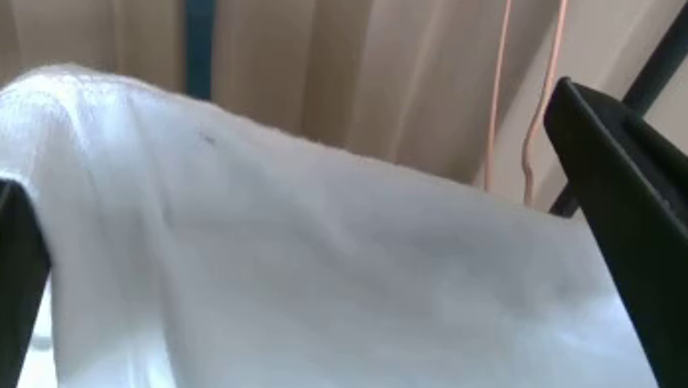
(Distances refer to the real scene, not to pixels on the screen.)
distance from point (404, 141) to point (586, 12) ... 0.304 metres
estimated 3D distance, point (228, 12) to point (24, 14) ... 0.279 metres
point (586, 12) depth (from camera) ... 0.653 metres
point (457, 117) to point (493, 84) dist ... 0.082 metres
depth at point (228, 12) ... 0.722 metres
closest between point (457, 117) and point (572, 46) ... point (572, 46)
estimated depth of point (404, 141) ... 0.886 metres
